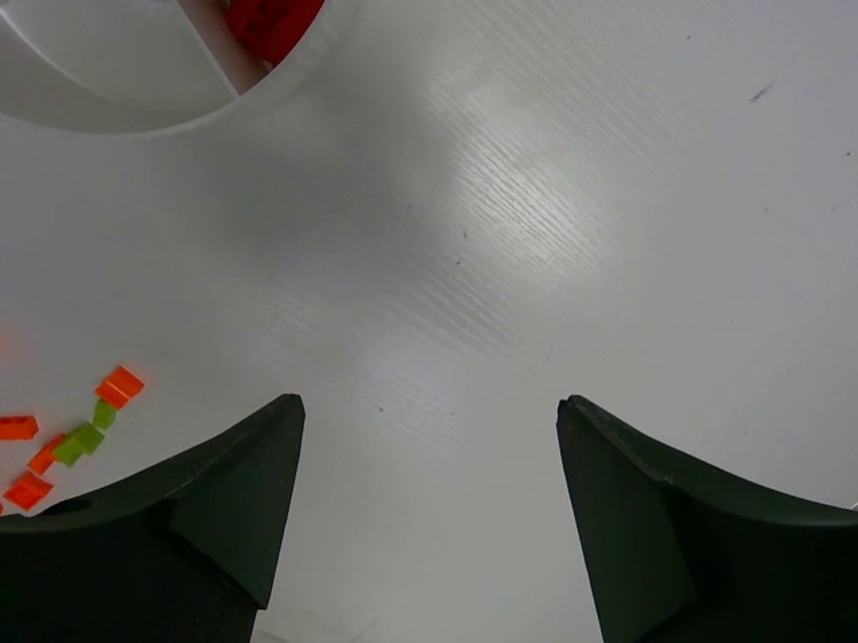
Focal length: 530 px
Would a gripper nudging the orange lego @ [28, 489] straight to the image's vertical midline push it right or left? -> right
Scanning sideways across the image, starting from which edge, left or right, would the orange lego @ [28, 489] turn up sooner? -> left
